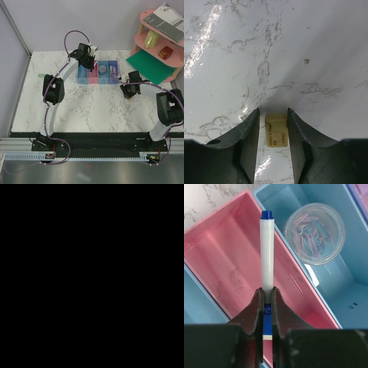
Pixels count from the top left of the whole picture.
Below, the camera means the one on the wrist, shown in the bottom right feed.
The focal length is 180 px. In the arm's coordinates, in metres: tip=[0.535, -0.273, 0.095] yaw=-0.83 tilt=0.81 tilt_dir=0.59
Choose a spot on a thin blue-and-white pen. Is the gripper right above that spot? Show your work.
Thin blue-and-white pen: at (267, 251)
Where the gripper would land: (268, 292)
Gap right in the image ≈ -0.004 m
Gap up in the image ≈ 0.034 m
Image right, in the arm's axes = (cos(yaw), sin(yaw)) = (cos(-0.83), sin(-0.83)) = (0.675, -0.738)
Image up, in the arm's axes = (-sin(yaw), cos(yaw)) = (0.738, 0.675)
Move = gap right × image right + gap up × image up = -0.004 × (0.675, -0.738) + 0.034 × (0.738, 0.675) = (0.022, 0.026) m
New position = tip + move = (0.535, -0.273) + (0.022, 0.026) = (0.557, -0.247) m
Length of the move = √(0.022² + 0.026²) = 0.034 m
Lined up (within 0.02 m)? 0.034 ≥ 0.02, so no
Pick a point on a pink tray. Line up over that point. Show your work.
Pink tray: at (222, 265)
Where the gripper would land: (268, 292)
Gap right in the image ≈ -0.044 m
Gap up in the image ≈ 0.020 m
Image right, in the arm's axes = (cos(yaw), sin(yaw)) = (cos(-0.83), sin(-0.83)) = (0.675, -0.738)
Image up, in the arm's axes = (-sin(yaw), cos(yaw)) = (0.738, 0.675)
Move = gap right × image right + gap up × image up = -0.044 × (0.675, -0.738) + 0.020 × (0.738, 0.675) = (-0.015, 0.046) m
New position = tip + move = (0.535, -0.273) + (-0.015, 0.046) = (0.520, -0.227) m
Length of the move = √((-0.015)² + 0.046²) = 0.048 m
Lined up before the move (within 0.02 m)? 0.048 ≥ 0.02, so no
